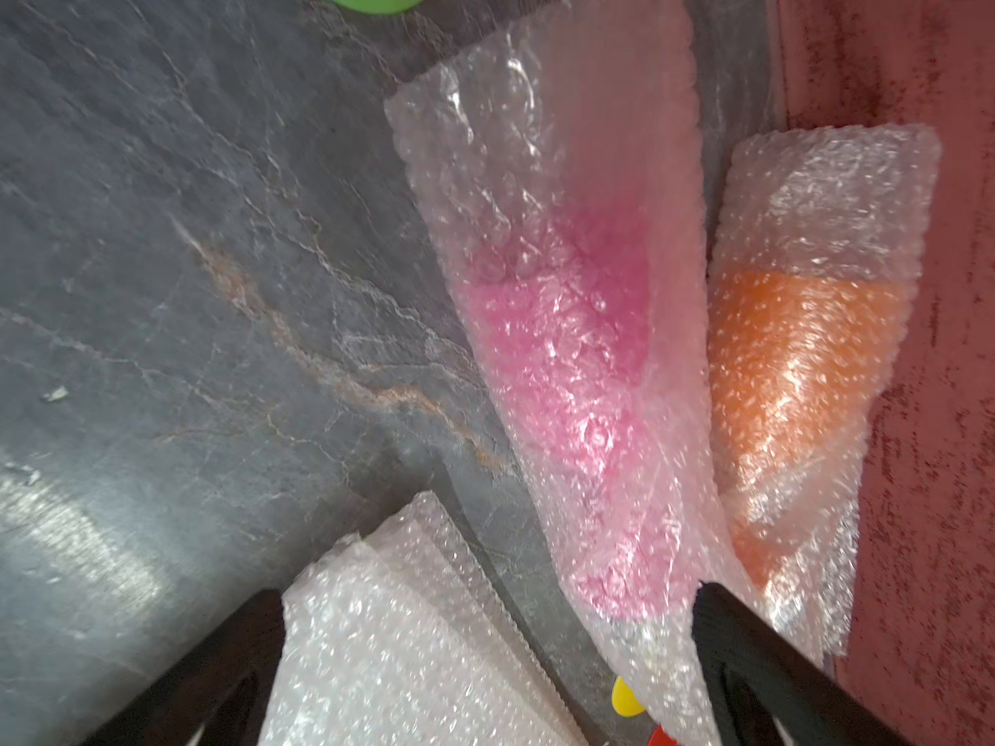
The pink roll at (567, 387) is the target. How far do I shift sideways and vertically to align?
(A) left: 26 mm, then up: 19 mm (B) right: 26 mm, then up: 19 mm

(B) right: 26 mm, then up: 19 mm

distance from fingertips to the orange roll at (796, 363)?
(A) 192 mm (B) 366 mm (C) 101 mm

(A) 192 mm

How far must the jaws travel forward to reach the level of the pink roll at (567, 387)?
(A) 30 mm (B) 271 mm (C) 130 mm (D) 62 mm

(D) 62 mm

